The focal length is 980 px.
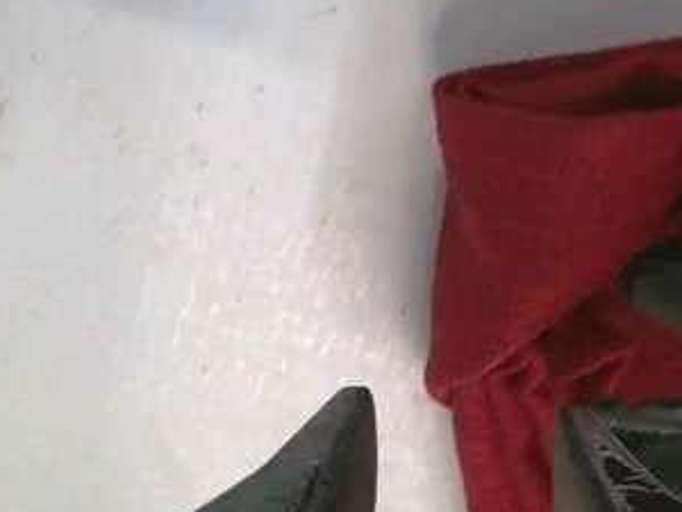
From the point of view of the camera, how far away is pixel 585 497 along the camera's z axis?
0.114 m

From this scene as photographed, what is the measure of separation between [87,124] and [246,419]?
75 millimetres

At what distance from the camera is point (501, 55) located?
0.630 ft

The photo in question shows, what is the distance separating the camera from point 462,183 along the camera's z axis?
18.3 cm

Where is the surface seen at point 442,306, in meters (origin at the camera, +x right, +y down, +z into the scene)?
(0.021, 0.010, 0.201)

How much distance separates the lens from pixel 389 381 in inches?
8.86

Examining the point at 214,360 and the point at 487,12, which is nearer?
the point at 487,12

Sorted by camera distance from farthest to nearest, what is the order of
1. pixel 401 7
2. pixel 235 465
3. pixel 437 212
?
pixel 235 465, pixel 437 212, pixel 401 7

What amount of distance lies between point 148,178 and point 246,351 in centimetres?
4.4

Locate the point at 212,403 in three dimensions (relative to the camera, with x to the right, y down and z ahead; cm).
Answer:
(-2.8, 3.3, 21.8)

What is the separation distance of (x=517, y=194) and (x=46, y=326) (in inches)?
3.81

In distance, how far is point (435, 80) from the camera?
18.9cm

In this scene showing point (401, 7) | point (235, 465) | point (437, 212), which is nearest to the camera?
point (401, 7)

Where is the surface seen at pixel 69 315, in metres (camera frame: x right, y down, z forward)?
(-0.053, 0.012, 0.202)

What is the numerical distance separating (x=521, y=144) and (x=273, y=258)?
0.193 feet

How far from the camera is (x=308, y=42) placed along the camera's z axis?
0.184 metres

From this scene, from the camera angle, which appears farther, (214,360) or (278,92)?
(214,360)

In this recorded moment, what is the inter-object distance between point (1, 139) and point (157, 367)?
0.186ft

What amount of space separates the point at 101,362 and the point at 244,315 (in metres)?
0.031

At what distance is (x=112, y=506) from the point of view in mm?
227

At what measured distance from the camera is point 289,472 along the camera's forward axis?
0.112 meters

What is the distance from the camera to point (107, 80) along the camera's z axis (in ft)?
0.595

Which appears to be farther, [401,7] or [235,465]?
[235,465]
